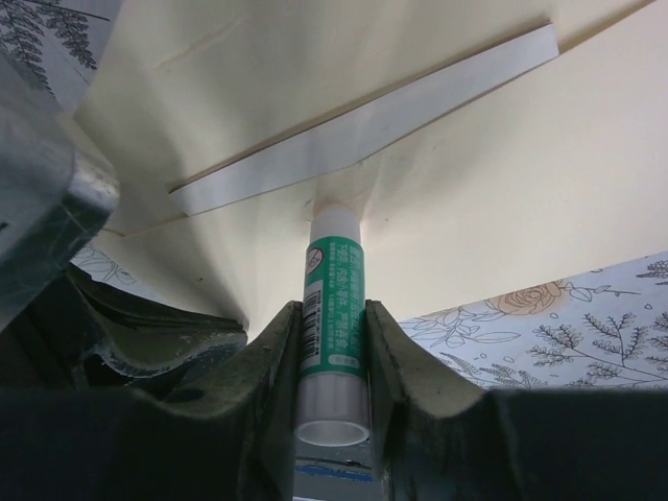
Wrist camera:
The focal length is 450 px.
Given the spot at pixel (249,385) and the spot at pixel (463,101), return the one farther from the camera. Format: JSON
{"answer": "spot at pixel (463,101)"}
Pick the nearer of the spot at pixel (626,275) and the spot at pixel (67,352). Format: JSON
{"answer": "spot at pixel (67,352)"}
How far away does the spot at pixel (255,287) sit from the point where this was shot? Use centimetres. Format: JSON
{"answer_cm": 19.5}
